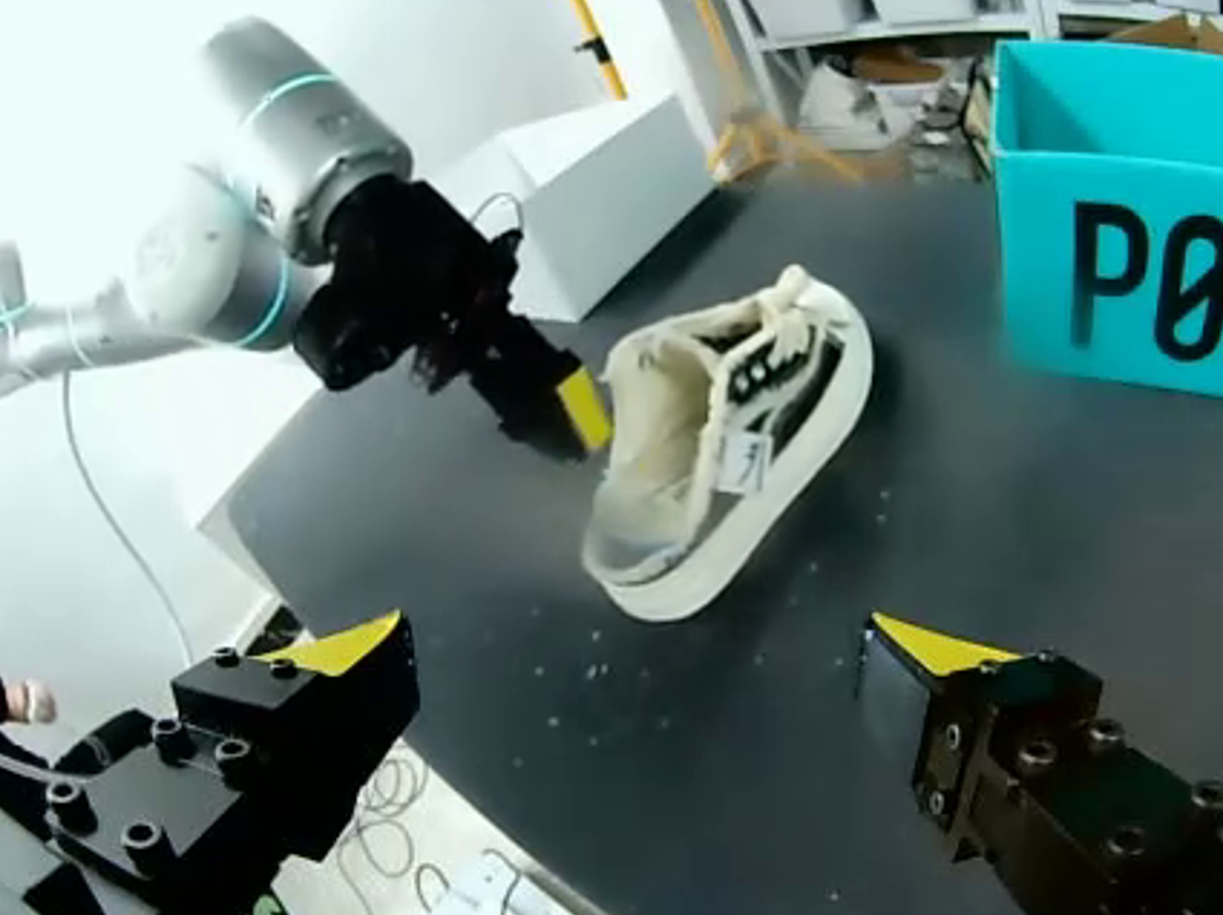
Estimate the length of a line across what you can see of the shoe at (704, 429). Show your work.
Actual size ~ 13.7 cm
Opposite edges: (611, 354), (792, 500)
Apparent size = sqrt((792 - 611)**2 + (500 - 354)**2) = 233 px
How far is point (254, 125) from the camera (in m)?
0.269
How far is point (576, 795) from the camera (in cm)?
26.7
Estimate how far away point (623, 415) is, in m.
0.351
